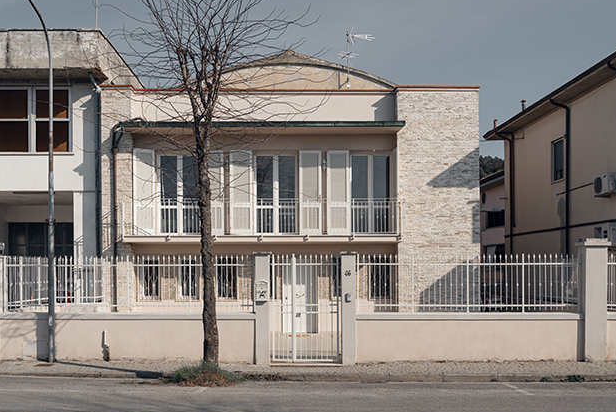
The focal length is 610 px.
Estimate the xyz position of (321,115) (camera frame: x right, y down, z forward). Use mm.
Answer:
(396, -2630, 17639)

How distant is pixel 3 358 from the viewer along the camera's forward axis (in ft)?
43.7

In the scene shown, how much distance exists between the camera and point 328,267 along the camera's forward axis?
17531 millimetres

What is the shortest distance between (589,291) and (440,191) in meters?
5.69

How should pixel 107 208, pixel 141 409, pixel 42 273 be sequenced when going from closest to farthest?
1. pixel 141 409
2. pixel 42 273
3. pixel 107 208

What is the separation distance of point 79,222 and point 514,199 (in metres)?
16.1

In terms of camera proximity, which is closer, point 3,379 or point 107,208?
point 3,379

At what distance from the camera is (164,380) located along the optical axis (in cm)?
1114

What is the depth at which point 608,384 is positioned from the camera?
35.7 ft

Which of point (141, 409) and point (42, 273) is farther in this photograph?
point (42, 273)

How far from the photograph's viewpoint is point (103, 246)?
57.0 feet

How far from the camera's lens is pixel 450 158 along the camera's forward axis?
1729cm

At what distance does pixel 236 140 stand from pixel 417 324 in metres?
7.96

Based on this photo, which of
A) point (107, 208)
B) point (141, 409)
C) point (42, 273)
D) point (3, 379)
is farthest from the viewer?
point (107, 208)

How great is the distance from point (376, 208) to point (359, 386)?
753 centimetres

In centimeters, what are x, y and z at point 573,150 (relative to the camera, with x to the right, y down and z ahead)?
(836, -175, 1894)

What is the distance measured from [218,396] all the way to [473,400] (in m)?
3.99

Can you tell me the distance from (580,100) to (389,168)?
6.36m

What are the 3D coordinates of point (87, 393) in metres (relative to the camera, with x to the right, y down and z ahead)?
(-3.60, 3.07, 10.04)

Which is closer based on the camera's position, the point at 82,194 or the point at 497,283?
the point at 497,283

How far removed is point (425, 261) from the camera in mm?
16903

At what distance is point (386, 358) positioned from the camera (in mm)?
12480

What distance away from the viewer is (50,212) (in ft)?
44.5
